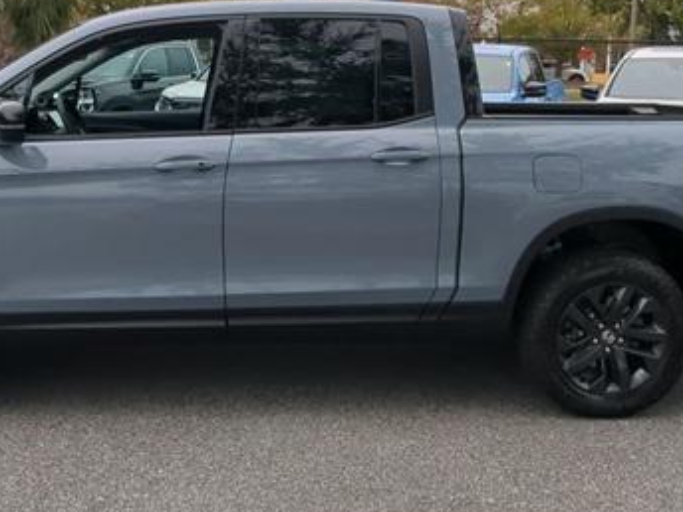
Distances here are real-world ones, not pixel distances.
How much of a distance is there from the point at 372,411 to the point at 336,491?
2.67 feet

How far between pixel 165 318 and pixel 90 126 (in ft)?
3.22

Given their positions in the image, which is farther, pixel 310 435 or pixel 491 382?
pixel 491 382

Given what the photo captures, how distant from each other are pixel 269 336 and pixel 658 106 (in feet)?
9.23

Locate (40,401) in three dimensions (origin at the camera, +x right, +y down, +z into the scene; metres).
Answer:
(-1.43, 0.69, 4.41)

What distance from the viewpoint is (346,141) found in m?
4.02

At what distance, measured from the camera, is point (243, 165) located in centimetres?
396

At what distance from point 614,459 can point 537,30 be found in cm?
3720

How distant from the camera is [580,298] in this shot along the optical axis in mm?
4300

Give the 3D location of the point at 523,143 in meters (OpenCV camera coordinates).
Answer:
(0.79, -0.49, 4.10)

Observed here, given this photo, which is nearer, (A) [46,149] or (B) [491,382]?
(A) [46,149]

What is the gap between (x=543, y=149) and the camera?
13.5 ft

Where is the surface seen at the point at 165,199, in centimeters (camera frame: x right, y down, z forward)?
(-75, -24, 393)

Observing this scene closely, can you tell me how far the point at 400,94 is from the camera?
162 inches

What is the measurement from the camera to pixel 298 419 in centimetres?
428

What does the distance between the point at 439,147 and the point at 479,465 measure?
1326 millimetres

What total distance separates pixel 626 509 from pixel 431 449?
2.64ft

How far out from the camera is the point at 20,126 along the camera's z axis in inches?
149

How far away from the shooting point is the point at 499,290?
4204 mm

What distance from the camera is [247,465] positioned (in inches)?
150
